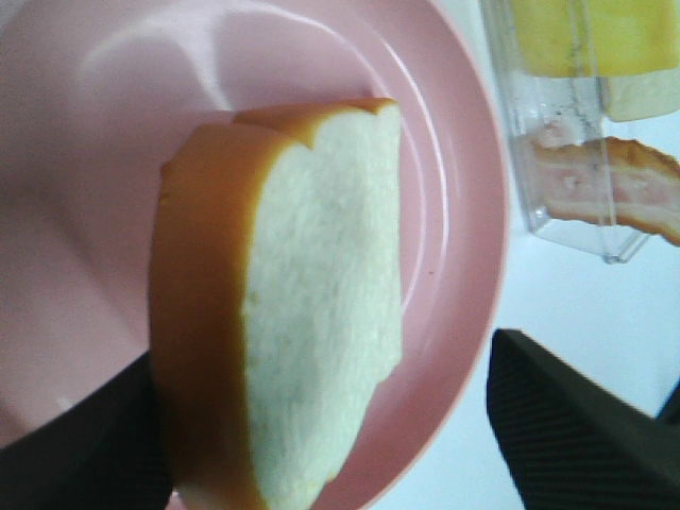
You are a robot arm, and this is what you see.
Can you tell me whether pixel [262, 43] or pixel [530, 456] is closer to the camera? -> Pixel [530, 456].
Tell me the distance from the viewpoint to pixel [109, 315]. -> 0.162m.
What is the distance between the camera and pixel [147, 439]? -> 0.093m.
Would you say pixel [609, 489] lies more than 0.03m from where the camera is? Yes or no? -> Yes.
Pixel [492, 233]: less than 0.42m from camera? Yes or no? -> Yes.
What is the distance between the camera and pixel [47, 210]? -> 0.144m.
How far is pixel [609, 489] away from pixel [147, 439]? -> 0.074m.
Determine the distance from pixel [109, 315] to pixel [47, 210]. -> 0.037m.
